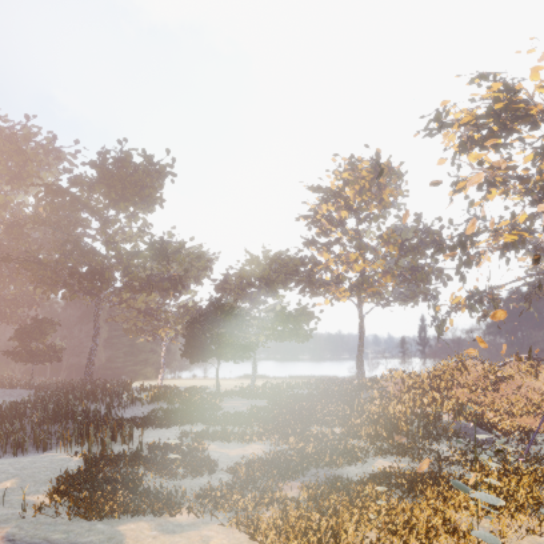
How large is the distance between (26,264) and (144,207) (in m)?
13.8

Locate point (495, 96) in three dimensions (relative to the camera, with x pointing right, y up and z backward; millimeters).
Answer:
(14369, 11255, -28505)

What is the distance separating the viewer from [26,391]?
43.2 m

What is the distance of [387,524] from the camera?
1047 cm

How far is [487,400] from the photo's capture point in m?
36.4

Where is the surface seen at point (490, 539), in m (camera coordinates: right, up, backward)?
(3.40, -4.21, -6.72)

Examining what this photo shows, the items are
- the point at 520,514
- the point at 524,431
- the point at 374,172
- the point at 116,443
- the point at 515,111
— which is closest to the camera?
the point at 520,514

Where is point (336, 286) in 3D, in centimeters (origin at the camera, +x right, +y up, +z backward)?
(853, -203, -5747)

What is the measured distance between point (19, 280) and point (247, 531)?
59734 mm

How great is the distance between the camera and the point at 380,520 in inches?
443

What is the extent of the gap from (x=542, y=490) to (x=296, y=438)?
33.9 feet

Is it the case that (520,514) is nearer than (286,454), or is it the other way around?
(520,514)

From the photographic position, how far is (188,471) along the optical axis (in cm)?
1592

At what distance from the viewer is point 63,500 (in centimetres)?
1250

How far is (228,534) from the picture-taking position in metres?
10.7

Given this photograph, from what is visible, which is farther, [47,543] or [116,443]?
[116,443]

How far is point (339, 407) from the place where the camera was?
3220cm

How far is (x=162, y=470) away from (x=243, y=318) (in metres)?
23.9

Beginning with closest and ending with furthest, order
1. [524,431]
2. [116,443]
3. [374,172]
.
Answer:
1. [116,443]
2. [524,431]
3. [374,172]

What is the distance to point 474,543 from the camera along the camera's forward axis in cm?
994

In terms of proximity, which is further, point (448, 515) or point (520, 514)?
point (520, 514)

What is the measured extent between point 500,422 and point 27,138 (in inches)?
2354

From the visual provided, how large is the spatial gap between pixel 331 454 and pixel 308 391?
89.5ft
